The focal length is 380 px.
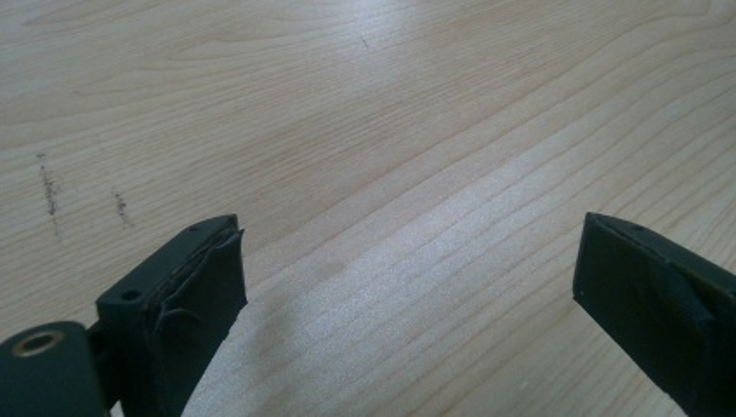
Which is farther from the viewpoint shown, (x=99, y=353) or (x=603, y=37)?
(x=603, y=37)

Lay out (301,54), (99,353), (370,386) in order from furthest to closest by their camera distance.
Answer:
1. (301,54)
2. (370,386)
3. (99,353)

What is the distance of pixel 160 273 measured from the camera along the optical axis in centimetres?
6.6

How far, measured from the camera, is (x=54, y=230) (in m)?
0.130

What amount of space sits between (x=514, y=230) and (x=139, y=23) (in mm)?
194

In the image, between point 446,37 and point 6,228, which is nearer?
point 6,228

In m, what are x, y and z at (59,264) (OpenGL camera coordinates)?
(-0.103, -0.019, -0.125)

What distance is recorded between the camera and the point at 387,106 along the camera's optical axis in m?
0.161

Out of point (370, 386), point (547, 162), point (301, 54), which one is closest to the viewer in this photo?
point (370, 386)

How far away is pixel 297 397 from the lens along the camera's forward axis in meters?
0.109

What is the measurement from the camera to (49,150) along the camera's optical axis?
145 millimetres

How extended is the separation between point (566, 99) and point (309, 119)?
0.113m

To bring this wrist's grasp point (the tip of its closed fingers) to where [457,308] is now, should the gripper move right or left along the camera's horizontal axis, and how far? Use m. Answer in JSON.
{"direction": "right", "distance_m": 0.019}

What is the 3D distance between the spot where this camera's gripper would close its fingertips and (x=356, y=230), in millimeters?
25

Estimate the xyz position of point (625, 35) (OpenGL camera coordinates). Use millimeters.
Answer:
(128, 86, -186)

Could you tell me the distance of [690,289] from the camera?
0.065 m

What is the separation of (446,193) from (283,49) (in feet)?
0.334

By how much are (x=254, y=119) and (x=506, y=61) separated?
11.7 centimetres

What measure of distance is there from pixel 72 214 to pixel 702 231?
229 mm

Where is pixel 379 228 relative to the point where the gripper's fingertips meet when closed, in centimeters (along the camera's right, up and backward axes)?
(-0.6, 0.0, -2.1)

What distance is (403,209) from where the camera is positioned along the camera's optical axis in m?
0.139

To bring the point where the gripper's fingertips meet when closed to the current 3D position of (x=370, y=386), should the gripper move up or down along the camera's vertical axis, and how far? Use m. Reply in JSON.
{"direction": "down", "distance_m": 0.045}

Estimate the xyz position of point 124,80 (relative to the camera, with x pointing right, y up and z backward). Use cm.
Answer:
(-10.6, 5.6, -16.2)

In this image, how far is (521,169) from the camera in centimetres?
14.8

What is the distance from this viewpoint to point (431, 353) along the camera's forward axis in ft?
0.382
